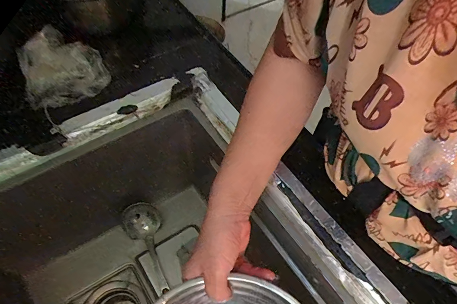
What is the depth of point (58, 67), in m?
0.36
